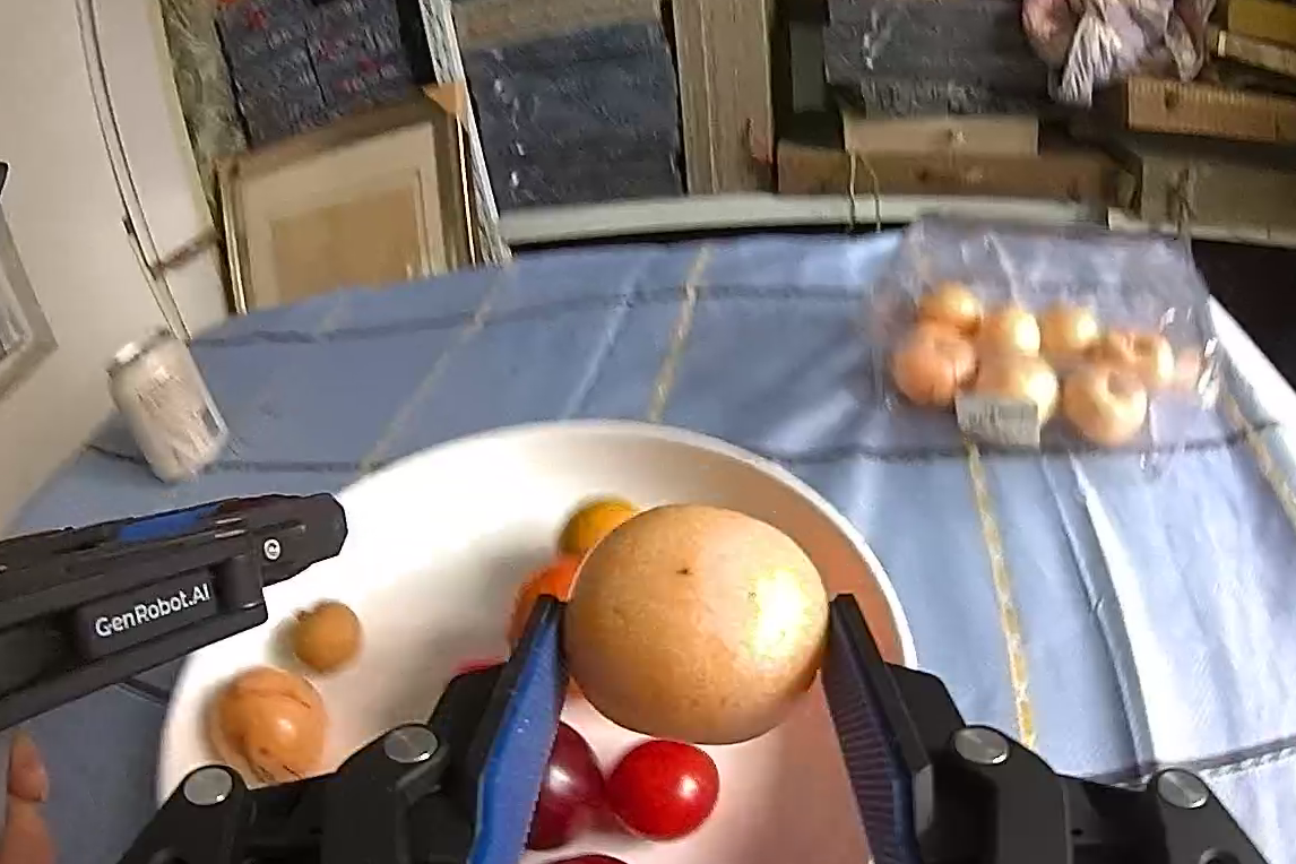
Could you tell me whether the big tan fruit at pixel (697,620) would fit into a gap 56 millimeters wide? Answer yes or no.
Yes.
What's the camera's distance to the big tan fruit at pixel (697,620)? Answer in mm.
105
